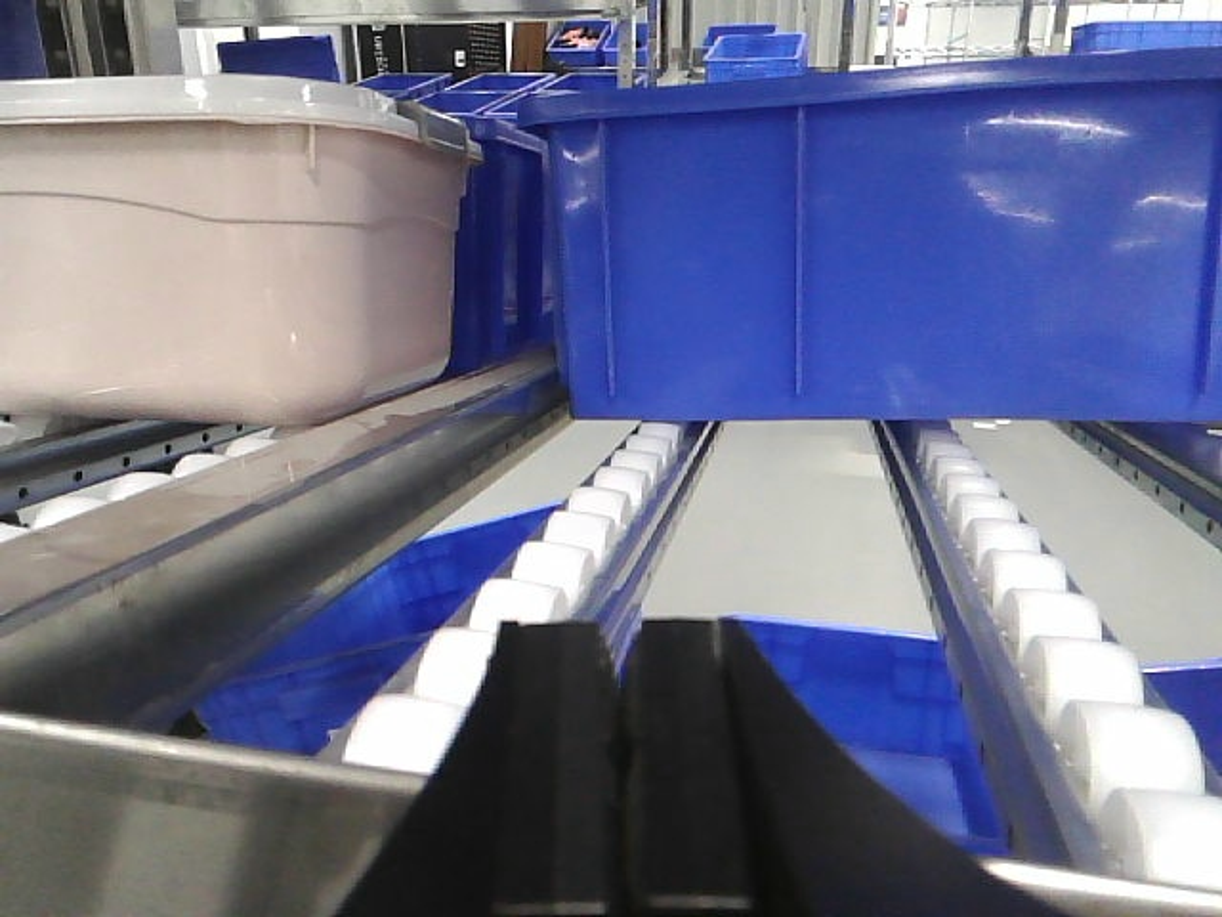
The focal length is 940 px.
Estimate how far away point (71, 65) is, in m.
0.823
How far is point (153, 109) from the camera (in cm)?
38.7
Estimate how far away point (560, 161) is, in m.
0.484
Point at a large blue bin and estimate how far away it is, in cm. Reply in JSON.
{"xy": [957, 239], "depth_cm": 45.7}
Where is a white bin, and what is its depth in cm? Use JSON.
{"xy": [226, 247], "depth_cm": 41.4}
